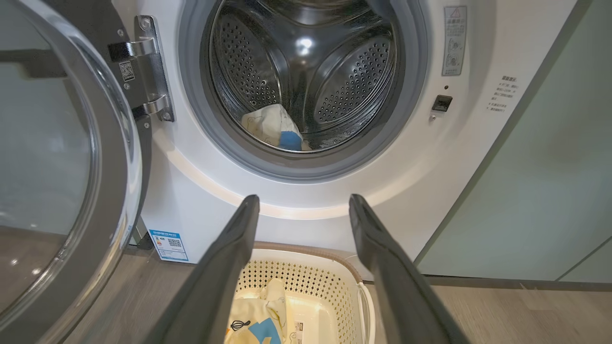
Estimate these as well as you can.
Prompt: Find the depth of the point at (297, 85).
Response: approximately 65.6 cm

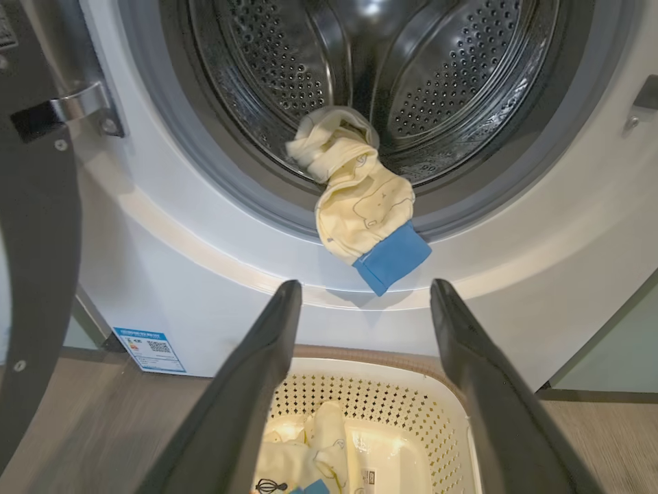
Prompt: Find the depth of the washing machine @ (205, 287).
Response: approximately 38.4 cm

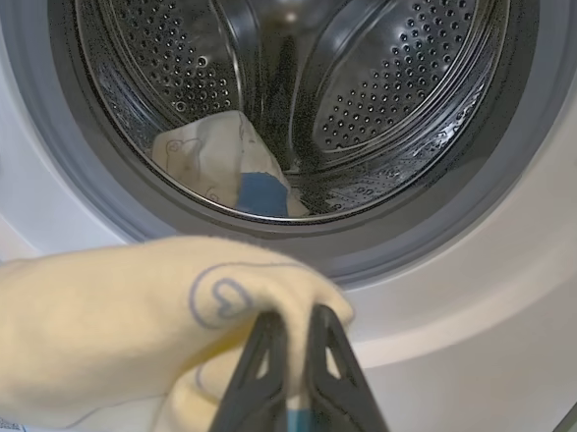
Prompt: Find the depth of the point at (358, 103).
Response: approximately 64.0 cm

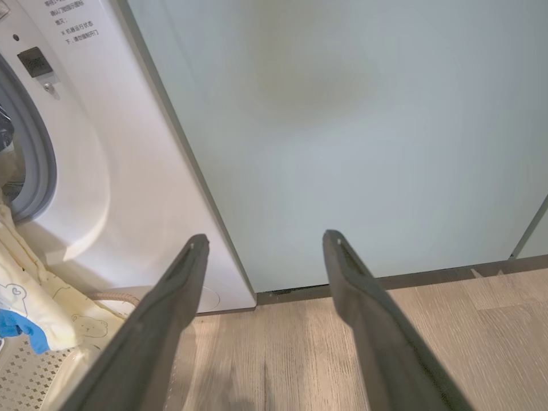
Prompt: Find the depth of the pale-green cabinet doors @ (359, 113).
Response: approximately 26.8 cm

